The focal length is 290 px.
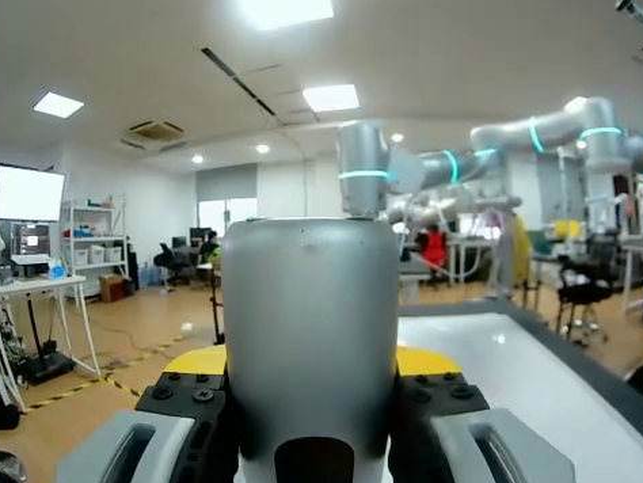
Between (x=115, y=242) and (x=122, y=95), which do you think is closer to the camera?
(x=122, y=95)

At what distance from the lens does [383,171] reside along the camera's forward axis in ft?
1.844

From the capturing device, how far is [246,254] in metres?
0.071

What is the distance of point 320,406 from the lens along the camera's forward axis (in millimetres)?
67

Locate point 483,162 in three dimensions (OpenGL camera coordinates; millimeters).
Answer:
(480, 227, -729)

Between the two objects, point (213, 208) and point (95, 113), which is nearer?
point (95, 113)

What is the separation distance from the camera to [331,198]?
4.989 m

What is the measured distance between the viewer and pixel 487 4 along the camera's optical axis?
132.8cm

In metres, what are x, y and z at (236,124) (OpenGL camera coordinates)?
(-1.227, 1.685, -3.782)

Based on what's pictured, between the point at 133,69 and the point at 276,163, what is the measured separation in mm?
3370

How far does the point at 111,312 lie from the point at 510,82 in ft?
18.503

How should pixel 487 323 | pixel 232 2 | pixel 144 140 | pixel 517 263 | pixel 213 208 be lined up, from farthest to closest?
pixel 213 208 > pixel 144 140 > pixel 517 263 > pixel 232 2 > pixel 487 323

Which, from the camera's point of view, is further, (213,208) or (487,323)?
(213,208)

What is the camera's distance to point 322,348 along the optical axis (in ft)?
0.221

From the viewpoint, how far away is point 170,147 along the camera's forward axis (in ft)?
14.190

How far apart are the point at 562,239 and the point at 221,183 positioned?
6.192 m

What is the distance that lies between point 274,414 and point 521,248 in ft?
9.725

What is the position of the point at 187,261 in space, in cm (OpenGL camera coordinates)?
(-234.7, -37.1, -468.3)

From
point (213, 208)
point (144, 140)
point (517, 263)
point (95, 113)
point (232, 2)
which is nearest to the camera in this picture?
point (232, 2)

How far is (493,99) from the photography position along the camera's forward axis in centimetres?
291.1

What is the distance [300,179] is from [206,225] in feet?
6.899

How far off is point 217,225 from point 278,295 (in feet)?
18.624

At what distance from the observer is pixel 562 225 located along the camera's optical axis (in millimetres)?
3359
